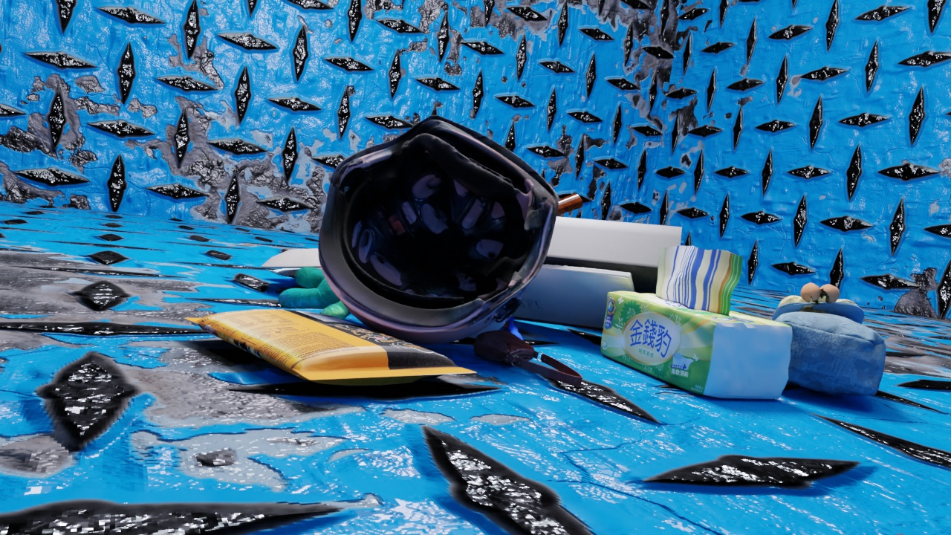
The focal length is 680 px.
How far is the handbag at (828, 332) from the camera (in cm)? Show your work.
Edge pixels: (782, 299), (876, 392)
Actual size ≈ 14.9 cm
Size in the image = √((876 - 782)² + (392 - 299)²) = 132 px
Distance from the camera = focal length · actual size / size in the image = 680 · 14.9 / 132 = 76.8 cm
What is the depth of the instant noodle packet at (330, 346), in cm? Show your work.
Edge pixels: (218, 313), (466, 373)
Actual size ≈ 22.3 cm
Size in the image = √((466 - 218)² + (373 - 313)²) = 255 px
Distance from the camera = focal length · actual size / size in the image = 680 · 22.3 / 255 = 59.5 cm
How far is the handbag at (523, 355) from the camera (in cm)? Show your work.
Edge pixels: (473, 344), (581, 376)
Actual size ≈ 11.1 cm
Size in the image = √((581 - 473)² + (376 - 344)²) = 113 px
Distance from the camera = focal length · actual size / size in the image = 680 · 11.1 / 113 = 66.8 cm
